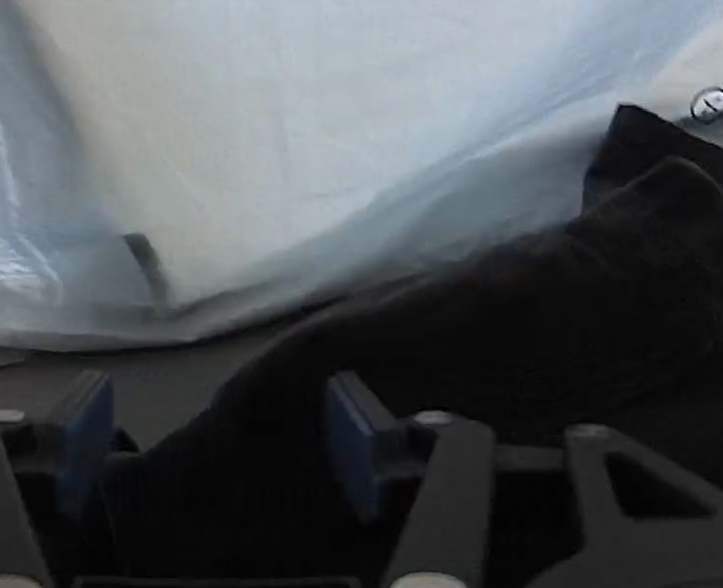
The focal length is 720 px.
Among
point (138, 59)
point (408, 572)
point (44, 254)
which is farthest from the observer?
point (44, 254)

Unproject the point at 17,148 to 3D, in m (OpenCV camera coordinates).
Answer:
(-0.172, -0.072, 0.328)

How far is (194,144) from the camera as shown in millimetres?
344

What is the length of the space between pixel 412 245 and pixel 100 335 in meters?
0.206

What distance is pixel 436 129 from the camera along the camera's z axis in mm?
360

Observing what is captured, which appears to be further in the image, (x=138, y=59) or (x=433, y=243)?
(x=433, y=243)

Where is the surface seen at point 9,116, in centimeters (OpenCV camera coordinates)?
(-17.1, -8.5, 31.3)

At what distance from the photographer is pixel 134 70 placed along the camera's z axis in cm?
30.8

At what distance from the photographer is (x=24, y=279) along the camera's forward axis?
396 millimetres

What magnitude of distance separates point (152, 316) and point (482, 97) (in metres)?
0.236

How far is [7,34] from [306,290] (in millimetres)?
227

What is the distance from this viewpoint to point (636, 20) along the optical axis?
33.0cm

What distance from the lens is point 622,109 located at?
37.6cm

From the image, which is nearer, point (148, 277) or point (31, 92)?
point (31, 92)

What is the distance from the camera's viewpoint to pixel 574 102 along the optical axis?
36.4cm

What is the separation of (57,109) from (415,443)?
28.5 cm

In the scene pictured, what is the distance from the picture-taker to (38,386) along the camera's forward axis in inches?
17.87

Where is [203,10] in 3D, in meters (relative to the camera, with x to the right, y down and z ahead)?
(-0.067, -0.124, 0.291)

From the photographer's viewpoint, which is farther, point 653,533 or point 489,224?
point 489,224

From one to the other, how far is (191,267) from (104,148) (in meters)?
0.094

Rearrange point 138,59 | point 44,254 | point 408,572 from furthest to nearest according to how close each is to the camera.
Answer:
1. point 44,254
2. point 138,59
3. point 408,572

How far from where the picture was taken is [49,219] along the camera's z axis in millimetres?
365
